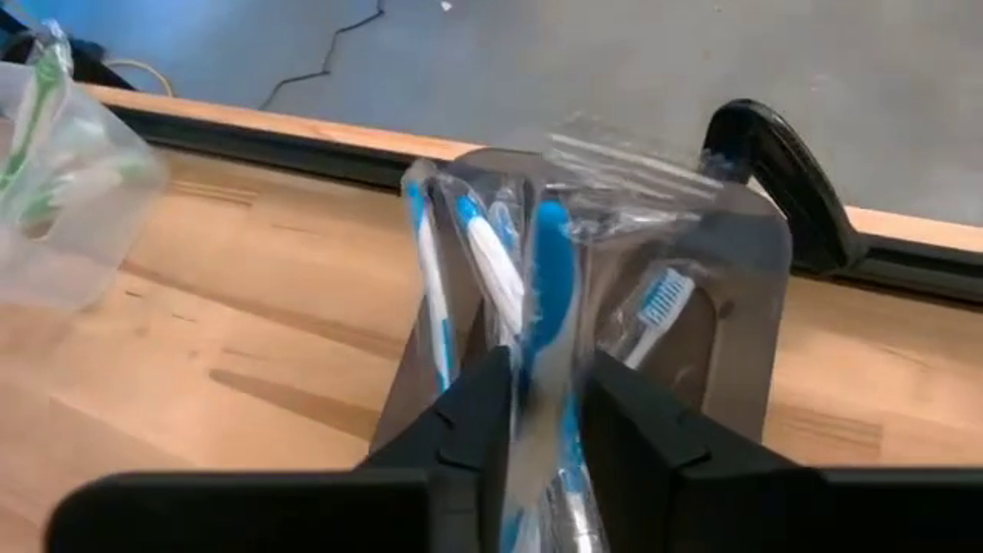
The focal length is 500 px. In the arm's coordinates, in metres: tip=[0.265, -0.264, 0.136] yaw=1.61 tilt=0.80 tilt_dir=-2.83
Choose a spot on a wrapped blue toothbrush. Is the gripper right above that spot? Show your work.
Wrapped blue toothbrush: at (549, 292)
Going straight down, the gripper lands at: (548, 359)
Error right in the picture ≈ 0.005 m
Error up in the picture ≈ 0.006 m
Picture right, in the arm's axes = (cos(yaw), sin(yaw)) = (cos(1.61), sin(1.61)) = (-0.039, 0.999)
Picture up, in the arm's axes = (-sin(yaw), cos(yaw)) = (-0.999, -0.039)
Move = error right × picture right + error up × picture up = 0.005 × (-0.039, 0.999) + 0.006 × (-0.999, -0.039) = (-0.006, 0.005) m
New position = tip + move = (0.265, -0.264) + (-0.006, 0.005) = (0.259, -0.259) m
Length of the move = √((-0.006)² + 0.005²) = 0.008 m
Lined up (within 0.02 m)? 0.008 < 0.02, so yes
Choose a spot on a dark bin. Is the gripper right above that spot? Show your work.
Dark bin: at (738, 307)
Going straight down, the gripper lands at: (548, 359)
Error right in the picture ≈ 0.067 m
Error up in the picture ≈ 0.051 m
Picture right, in the arm's axes = (cos(yaw), sin(yaw)) = (cos(1.61), sin(1.61)) = (-0.039, 0.999)
Picture up, in the arm's axes = (-sin(yaw), cos(yaw)) = (-0.999, -0.039)
Move = error right × picture right + error up × picture up = 0.067 × (-0.039, 0.999) + 0.051 × (-0.999, -0.039) = (-0.054, 0.065) m
New position = tip + move = (0.265, -0.264) + (-0.054, 0.065) = (0.211, -0.199) m
Length of the move = √((-0.054)² + 0.065²) = 0.085 m
Lined up (within 0.02 m)? 0.085 ≥ 0.02, so no
